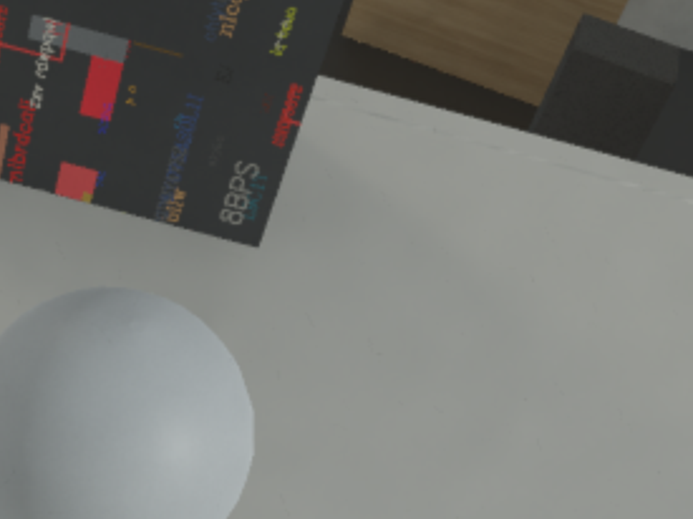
Operator: I want to know how far the spot at pixel (328, 107) is from the camera. Tell me briefly.
Robot: Approximately 461 mm.
Operator: I want to know how far the ball @ (107, 432) is from the camera. Tell me briefly.
Robot: Approximately 265 mm.
Operator: I want to know how far the spot at pixel (177, 142) is from the camera. Tell me briefly.
Robot: Approximately 380 mm.
